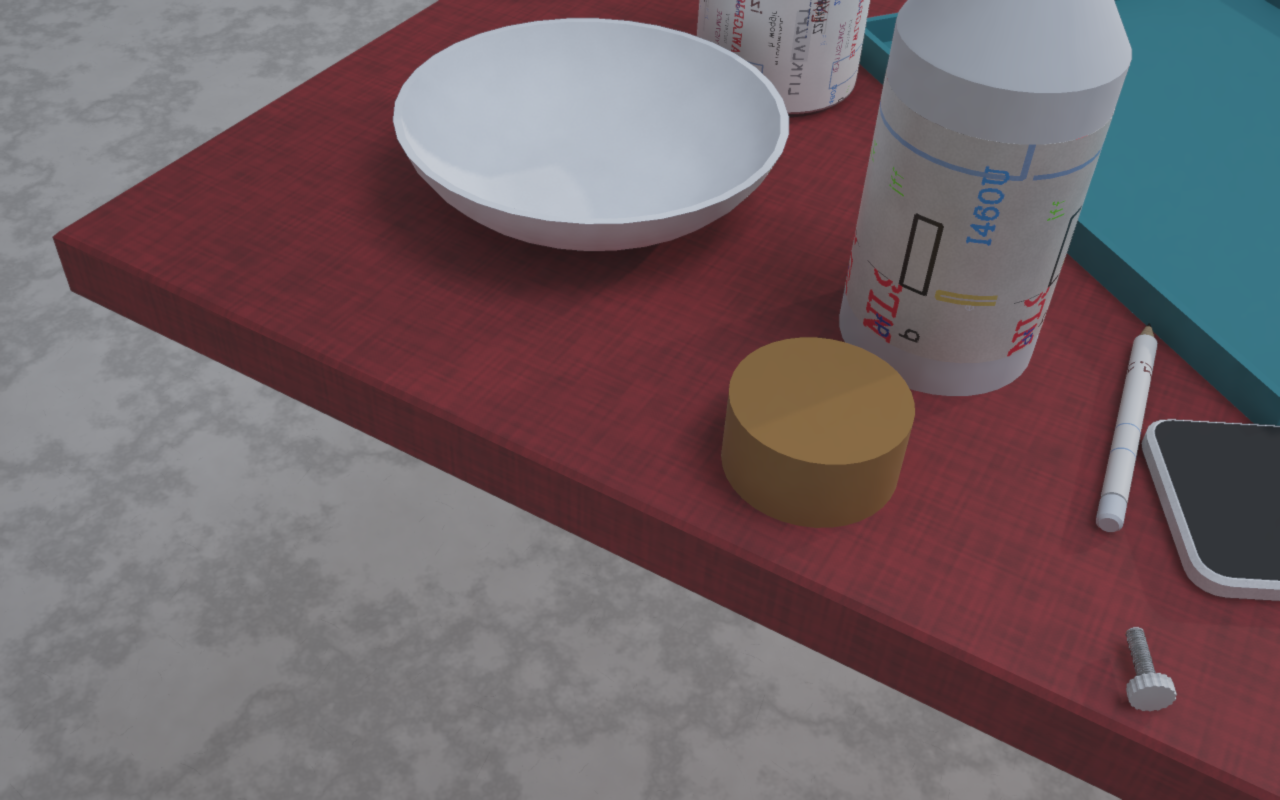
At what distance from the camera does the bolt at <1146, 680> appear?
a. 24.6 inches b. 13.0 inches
b
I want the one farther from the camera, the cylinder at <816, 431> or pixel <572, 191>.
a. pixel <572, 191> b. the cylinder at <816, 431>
a
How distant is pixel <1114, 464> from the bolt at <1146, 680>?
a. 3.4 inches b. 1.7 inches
a
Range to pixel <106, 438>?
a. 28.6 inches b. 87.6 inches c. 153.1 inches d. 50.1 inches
d
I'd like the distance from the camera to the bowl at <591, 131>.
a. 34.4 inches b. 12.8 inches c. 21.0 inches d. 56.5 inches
c
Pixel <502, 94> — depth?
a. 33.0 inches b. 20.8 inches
b
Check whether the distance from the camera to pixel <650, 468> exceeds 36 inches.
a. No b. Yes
a
